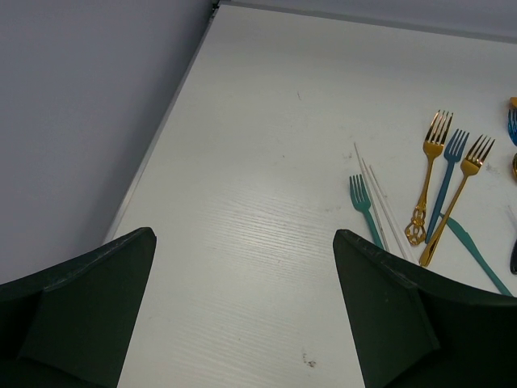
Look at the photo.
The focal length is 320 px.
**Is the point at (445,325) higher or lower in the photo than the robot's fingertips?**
lower

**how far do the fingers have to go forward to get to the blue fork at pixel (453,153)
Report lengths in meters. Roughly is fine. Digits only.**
0.25

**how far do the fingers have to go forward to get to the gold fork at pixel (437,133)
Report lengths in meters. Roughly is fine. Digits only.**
0.28

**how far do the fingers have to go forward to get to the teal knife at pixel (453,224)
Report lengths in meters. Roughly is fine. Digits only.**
0.15

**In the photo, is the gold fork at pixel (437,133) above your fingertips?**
yep

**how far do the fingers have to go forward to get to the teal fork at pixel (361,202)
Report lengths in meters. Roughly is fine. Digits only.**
0.18

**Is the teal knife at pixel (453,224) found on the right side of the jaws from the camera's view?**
yep

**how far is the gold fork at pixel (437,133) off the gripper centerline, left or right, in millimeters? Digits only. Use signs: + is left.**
-269

